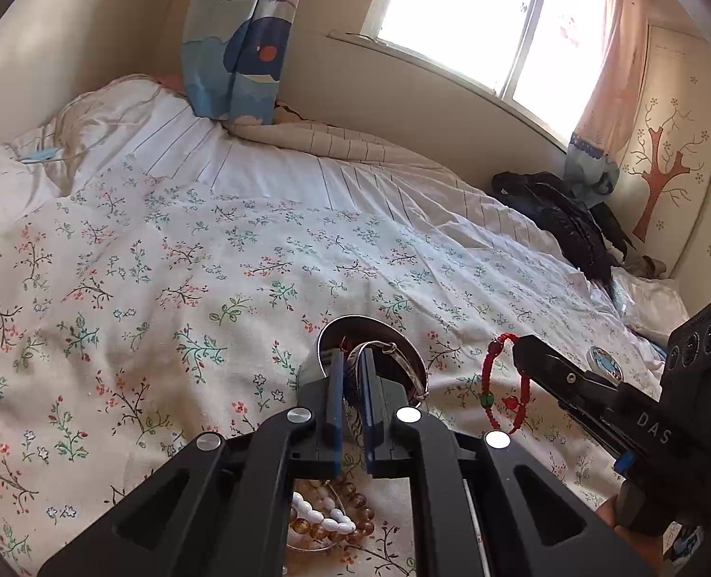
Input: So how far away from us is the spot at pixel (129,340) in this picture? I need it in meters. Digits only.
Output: 0.198
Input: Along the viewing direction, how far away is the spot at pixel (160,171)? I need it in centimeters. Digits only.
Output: 44.0
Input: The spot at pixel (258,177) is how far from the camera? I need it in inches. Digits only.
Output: 22.2
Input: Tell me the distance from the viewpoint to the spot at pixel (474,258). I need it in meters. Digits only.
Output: 0.531
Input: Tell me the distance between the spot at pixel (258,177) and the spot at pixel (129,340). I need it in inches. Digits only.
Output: 18.2
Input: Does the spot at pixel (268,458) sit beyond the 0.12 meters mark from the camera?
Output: No
